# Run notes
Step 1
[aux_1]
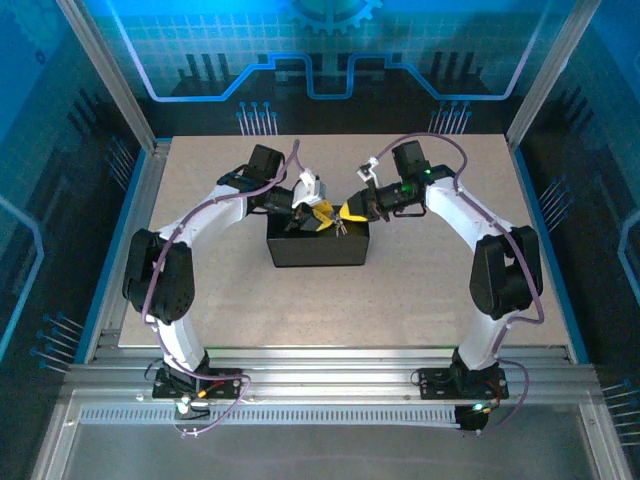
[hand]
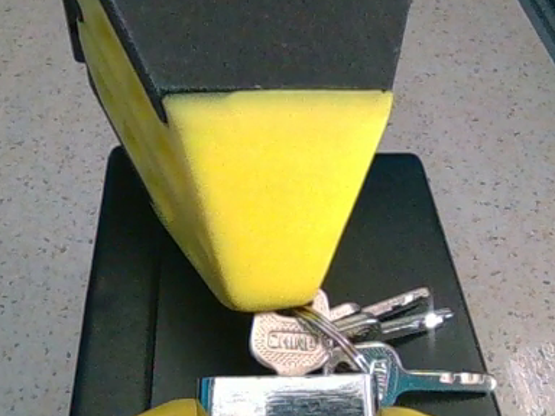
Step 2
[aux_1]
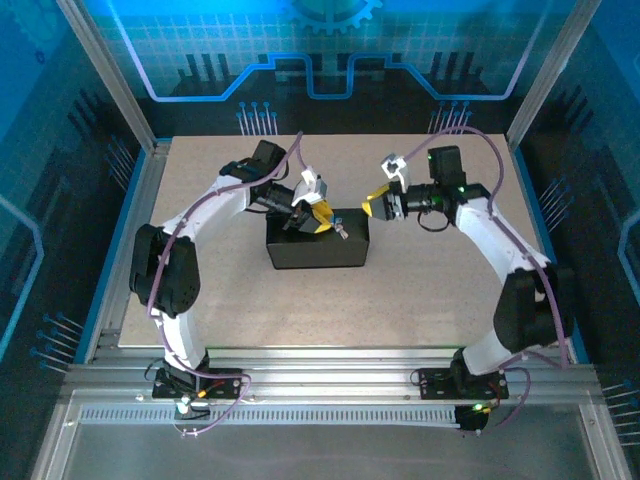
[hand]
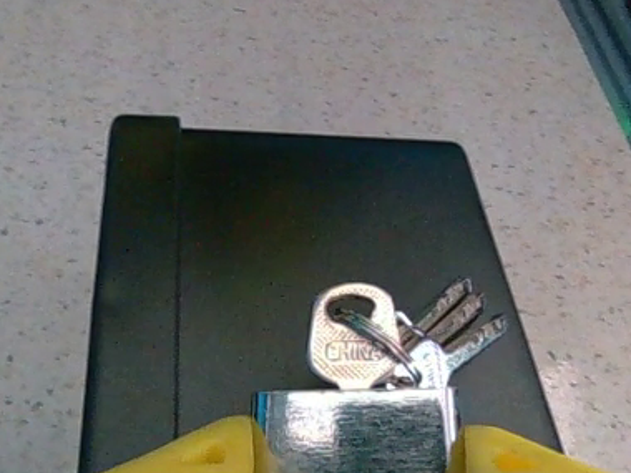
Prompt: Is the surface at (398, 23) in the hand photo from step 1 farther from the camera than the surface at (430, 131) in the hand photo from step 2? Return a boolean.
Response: false

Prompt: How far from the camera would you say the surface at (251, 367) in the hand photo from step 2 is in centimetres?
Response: 12.0 centimetres

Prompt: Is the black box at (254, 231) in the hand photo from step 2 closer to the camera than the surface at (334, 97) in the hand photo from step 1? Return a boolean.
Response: false

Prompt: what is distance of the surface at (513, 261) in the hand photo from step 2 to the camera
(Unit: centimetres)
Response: 35.4 centimetres

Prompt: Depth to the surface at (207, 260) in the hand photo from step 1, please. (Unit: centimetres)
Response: 9.2 centimetres

